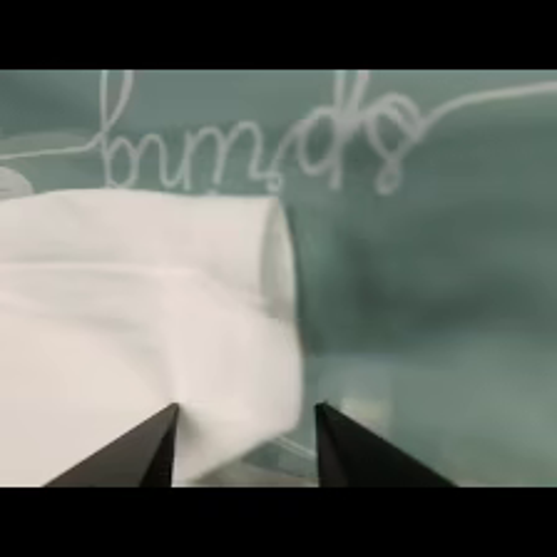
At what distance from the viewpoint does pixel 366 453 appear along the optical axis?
0.151m

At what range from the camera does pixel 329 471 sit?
0.176m

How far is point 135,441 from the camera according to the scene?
15.7 cm

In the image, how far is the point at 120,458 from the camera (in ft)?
0.475

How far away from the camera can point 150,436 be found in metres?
0.162

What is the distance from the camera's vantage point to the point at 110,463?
141 millimetres

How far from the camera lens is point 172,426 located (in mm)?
178
